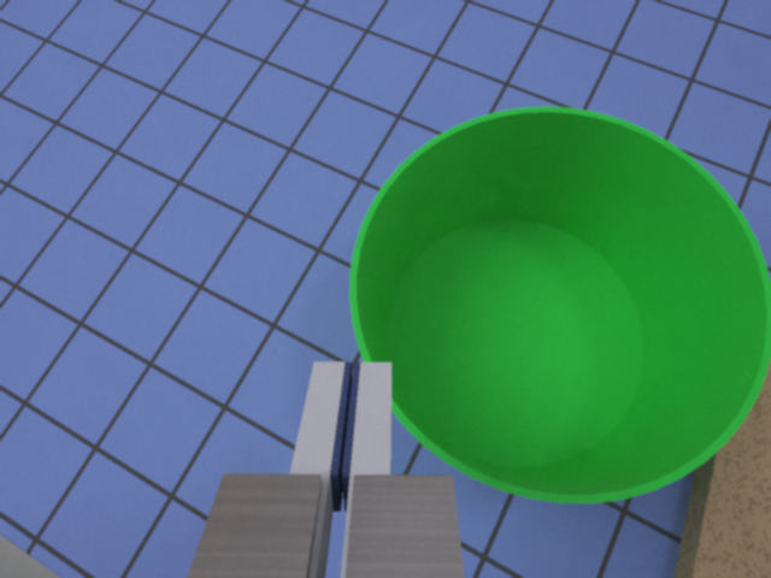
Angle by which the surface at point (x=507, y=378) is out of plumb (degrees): 90
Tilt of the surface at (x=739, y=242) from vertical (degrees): 0
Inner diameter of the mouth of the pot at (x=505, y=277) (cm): 13.3
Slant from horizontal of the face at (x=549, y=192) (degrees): 84
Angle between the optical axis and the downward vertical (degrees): 18
